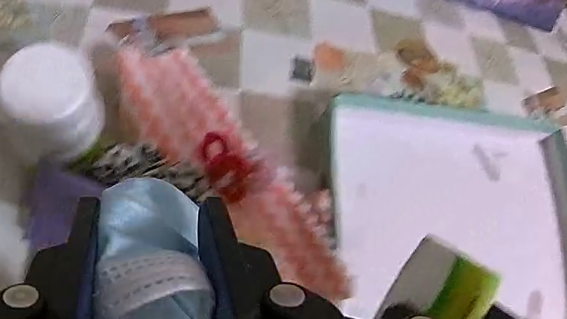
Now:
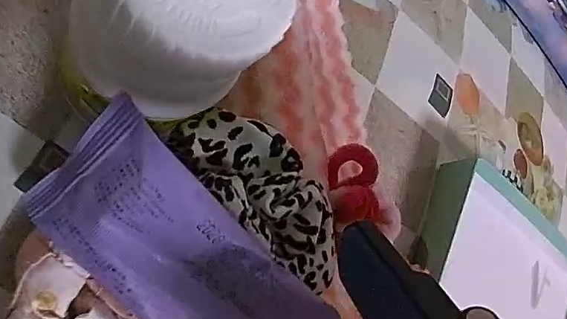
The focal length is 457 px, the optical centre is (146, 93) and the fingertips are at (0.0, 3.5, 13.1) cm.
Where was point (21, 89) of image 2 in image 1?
[9, 185]
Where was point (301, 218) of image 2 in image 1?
[177, 184]
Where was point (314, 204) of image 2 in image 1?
[182, 175]
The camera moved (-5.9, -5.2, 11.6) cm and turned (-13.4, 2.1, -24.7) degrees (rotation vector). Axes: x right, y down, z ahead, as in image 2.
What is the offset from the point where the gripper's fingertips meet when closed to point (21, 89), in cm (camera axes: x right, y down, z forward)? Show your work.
Match in image 1: (9, 185)
Lens distortion: small
Corrected for the turn = (9, 185) rotated by (13.4, -2.1, 24.7) degrees = (-12, 11)
Shift in y = 11 - 89 = -78 px
Pixels from centre = 11 - 93 = -82 px
Depth = (focal length * move down - pixels from centre * move ahead) / shift = (457 * (-5.2) - (-82) * 11.6) / (-78) = (-2376.4 - (-951.2)) / (-78) = -1425.2 / (-78) = 18.3 cm
Right of the camera = (x - centre x) * depth / focal length = (21 - 146) * 18.3 / 457 = -5.0 cm
Down from the camera = (y - centre y) * depth / focal length = (89 - 93) * 18.3 / 457 = -0.2 cm
Offset = (right, down, depth) - fingertips = (-5.0, -0.2, 18.3) - (0.0, 3.5, 13.1) = (-5.0, -3.7, 5.2) cm
Is that point where the fingertips would close? no
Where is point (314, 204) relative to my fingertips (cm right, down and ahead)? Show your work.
Match in image 1: (182, 175)
Lens distortion: too large to triangulate
Depth ~ 15.5 cm
Right of the camera ~ 6.1 cm
Down from the camera ~ 4.0 cm
Offset = (right, down, depth) - fingertips = (6.1, 4.0, 15.5) - (0.0, 3.5, 13.1) = (6.1, 0.5, 2.4) cm
Is that point where the fingertips would close? no
